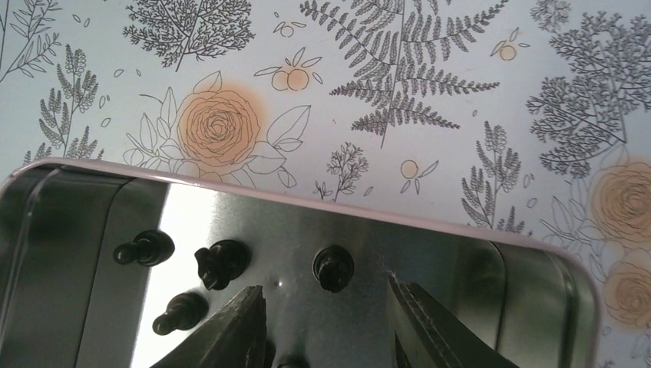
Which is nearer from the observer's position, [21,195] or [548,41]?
[21,195]

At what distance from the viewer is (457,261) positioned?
14.5cm

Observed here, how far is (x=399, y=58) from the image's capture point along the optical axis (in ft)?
0.509

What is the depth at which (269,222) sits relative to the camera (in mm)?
146

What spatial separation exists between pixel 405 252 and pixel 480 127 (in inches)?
2.68

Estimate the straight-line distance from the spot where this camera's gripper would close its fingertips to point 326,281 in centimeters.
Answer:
2.6

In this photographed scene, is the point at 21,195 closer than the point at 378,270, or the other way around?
the point at 21,195

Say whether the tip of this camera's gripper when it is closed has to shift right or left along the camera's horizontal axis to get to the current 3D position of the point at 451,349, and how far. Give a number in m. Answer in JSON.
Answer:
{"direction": "right", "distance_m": 0.020}

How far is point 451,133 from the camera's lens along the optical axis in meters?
0.153

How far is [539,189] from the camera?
15.1cm

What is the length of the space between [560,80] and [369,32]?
0.304 ft

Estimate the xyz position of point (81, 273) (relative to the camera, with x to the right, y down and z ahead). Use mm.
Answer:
(-105, 37, 140)

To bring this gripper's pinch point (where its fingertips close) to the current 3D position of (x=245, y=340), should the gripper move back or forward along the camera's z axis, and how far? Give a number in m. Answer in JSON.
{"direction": "back", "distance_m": 0.018}

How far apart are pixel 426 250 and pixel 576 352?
0.199ft

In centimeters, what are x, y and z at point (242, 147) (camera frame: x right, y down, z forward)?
(-4.0, -1.8, 15.4)

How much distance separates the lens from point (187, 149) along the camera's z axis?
0.154m

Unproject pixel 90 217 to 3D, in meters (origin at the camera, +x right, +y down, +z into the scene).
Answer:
(-0.100, 0.013, 0.138)

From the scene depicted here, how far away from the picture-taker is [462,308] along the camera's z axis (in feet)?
0.475

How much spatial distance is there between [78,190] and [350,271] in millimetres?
110

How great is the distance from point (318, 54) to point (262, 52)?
2.6 cm

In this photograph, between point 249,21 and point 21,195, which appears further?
point 249,21

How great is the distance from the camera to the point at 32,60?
0.158 meters

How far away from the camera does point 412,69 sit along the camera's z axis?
0.508 feet

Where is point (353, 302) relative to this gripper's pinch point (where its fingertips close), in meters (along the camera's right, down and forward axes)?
(0.010, 0.017, 0.049)

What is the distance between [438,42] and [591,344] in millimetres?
132
